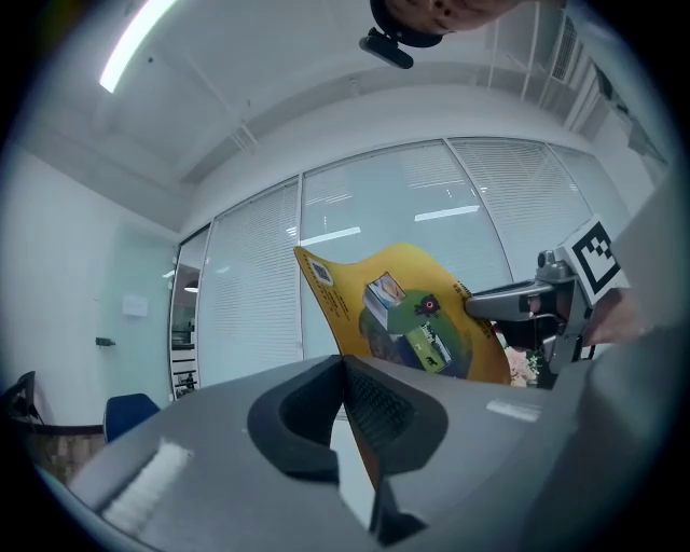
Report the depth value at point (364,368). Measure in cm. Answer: 8.2
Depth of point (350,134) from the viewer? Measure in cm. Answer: 110.9
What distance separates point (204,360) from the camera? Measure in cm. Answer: 99.6
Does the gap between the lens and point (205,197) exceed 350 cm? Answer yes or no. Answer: no
